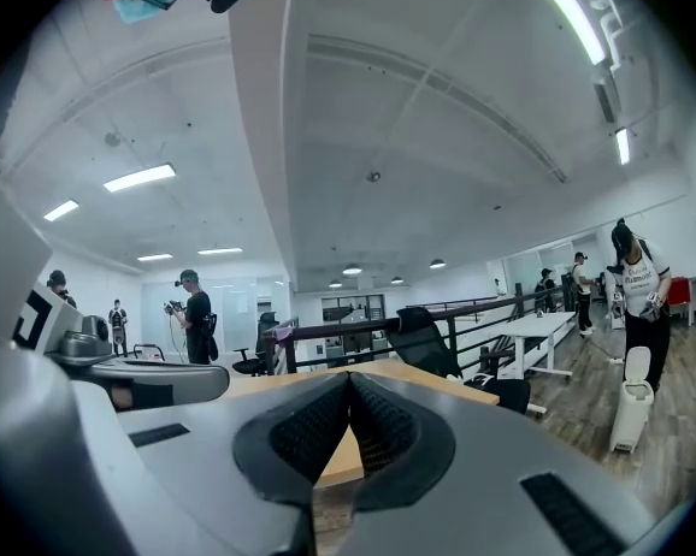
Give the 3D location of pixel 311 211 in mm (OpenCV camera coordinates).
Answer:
(-780, -1421, 3712)

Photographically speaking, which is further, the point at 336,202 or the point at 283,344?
the point at 336,202

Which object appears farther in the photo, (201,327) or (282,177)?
(201,327)

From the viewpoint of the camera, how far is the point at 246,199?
3389mm

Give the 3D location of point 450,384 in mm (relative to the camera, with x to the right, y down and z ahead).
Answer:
(453, 468, 660)

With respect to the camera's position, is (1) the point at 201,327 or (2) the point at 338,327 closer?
(2) the point at 338,327

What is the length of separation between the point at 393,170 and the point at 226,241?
4.649 metres

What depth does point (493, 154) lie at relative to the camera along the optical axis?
233.9cm

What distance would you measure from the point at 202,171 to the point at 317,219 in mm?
2477

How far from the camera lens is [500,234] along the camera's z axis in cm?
398.4

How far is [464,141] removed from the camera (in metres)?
2.187

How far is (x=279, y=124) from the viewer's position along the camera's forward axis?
0.888 m

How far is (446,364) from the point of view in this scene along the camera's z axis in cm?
112.4

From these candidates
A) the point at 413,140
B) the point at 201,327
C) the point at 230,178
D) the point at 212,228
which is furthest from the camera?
the point at 212,228

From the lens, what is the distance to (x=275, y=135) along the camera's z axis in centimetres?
95.5

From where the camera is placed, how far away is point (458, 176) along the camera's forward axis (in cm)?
294.6

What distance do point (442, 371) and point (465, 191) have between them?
3.922 m

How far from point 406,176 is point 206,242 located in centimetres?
543.7

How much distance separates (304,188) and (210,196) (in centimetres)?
200.1

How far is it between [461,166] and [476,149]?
42.6cm

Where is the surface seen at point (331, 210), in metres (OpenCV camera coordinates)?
(-0.350, -1.460, 3.770)

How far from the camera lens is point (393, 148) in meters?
2.407

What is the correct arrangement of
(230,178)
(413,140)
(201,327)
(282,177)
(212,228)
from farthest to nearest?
(212,228) → (230,178) → (413,140) → (201,327) → (282,177)
